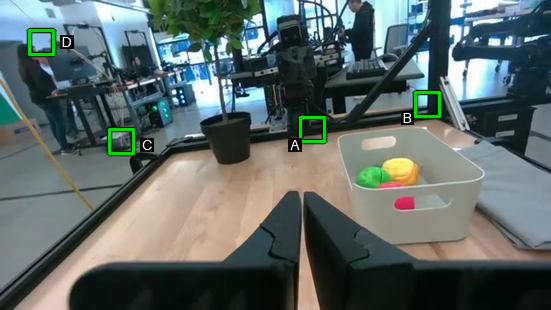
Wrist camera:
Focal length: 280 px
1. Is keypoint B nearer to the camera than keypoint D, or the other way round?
keypoint B
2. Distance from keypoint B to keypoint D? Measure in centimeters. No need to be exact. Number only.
550
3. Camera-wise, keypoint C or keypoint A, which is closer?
keypoint A
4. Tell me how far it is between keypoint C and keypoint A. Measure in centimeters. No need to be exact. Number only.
394
